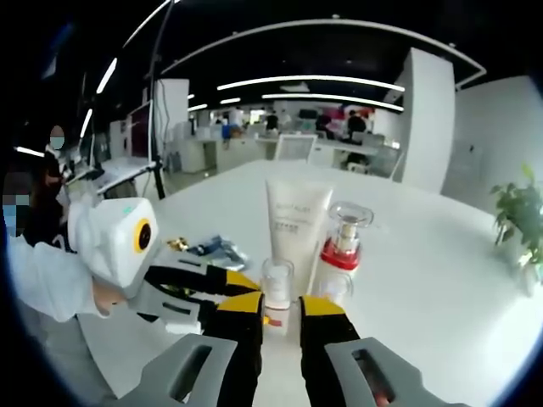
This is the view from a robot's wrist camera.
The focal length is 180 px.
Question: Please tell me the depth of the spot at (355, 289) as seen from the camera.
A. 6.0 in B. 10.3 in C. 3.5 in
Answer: B. 10.3 in

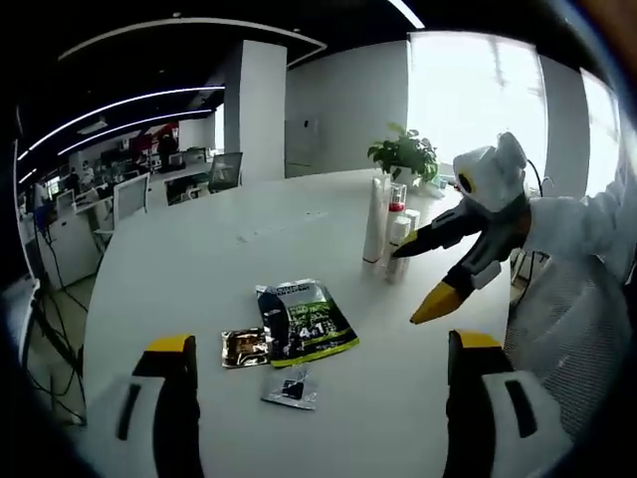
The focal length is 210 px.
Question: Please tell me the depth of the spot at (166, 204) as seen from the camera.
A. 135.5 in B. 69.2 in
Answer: B. 69.2 in

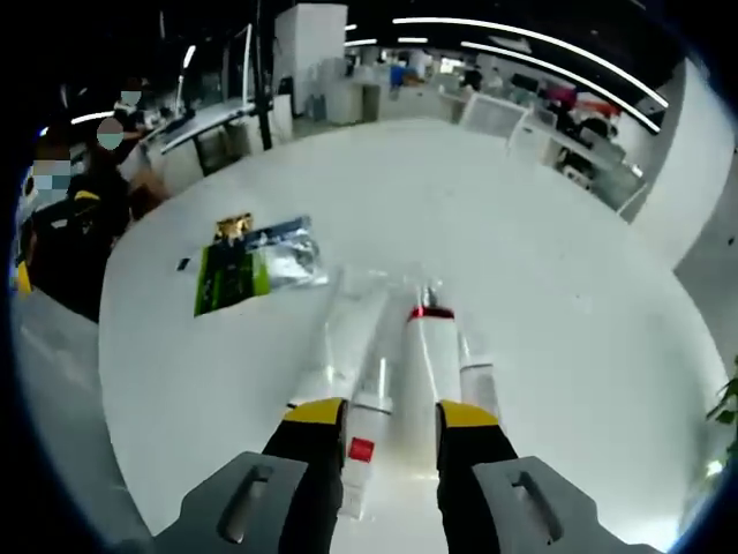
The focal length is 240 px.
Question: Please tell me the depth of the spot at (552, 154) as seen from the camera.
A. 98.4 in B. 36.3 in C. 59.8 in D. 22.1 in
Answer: C. 59.8 in

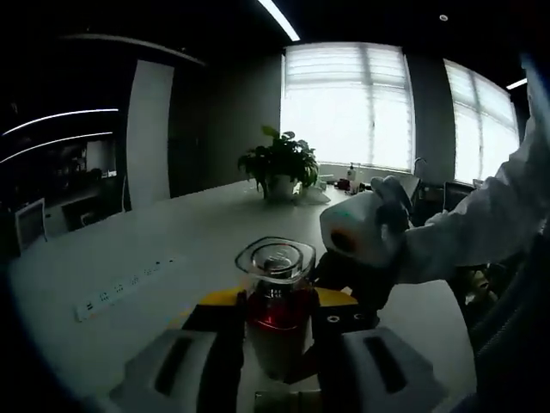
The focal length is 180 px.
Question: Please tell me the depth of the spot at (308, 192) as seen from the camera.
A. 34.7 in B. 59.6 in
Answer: A. 34.7 in

